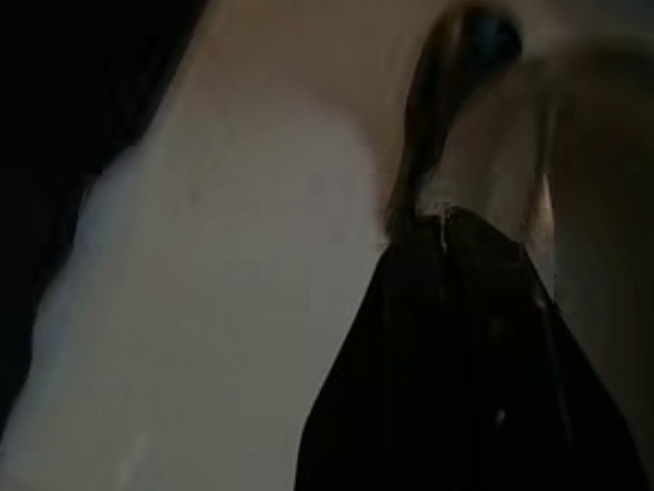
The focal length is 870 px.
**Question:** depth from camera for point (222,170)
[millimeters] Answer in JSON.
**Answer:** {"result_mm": 631}

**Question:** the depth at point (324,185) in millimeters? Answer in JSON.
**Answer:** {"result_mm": 636}

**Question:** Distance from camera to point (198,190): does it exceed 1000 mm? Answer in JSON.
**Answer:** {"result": false}

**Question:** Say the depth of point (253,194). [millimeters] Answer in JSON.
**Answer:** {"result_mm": 638}

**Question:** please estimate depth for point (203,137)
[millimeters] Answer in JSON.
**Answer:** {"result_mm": 622}

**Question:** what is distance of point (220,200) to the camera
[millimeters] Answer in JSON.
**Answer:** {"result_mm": 640}

